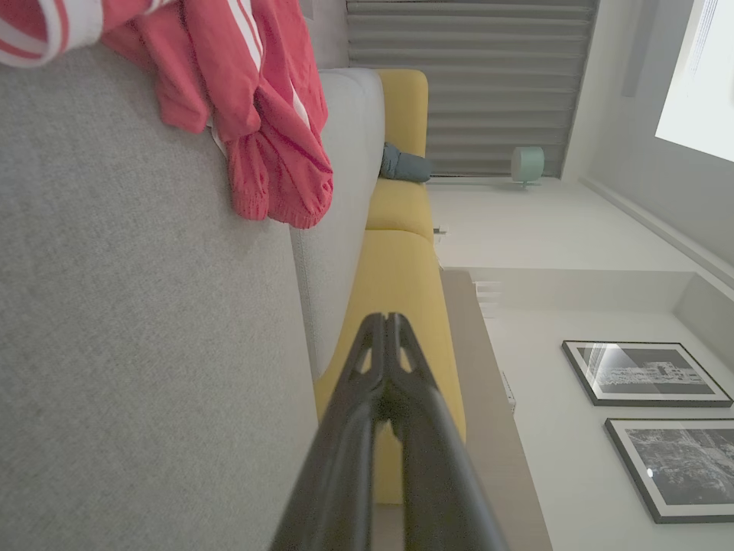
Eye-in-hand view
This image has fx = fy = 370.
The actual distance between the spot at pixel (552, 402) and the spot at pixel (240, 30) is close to 1.7 m.
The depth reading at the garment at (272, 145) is 0.3 m.
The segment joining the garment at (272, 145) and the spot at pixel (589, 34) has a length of 4.0 m.
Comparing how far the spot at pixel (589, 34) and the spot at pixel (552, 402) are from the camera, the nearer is the spot at pixel (552, 402).
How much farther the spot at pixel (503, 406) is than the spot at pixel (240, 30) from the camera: 1.0 m.
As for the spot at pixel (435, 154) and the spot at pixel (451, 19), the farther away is the spot at pixel (435, 154).
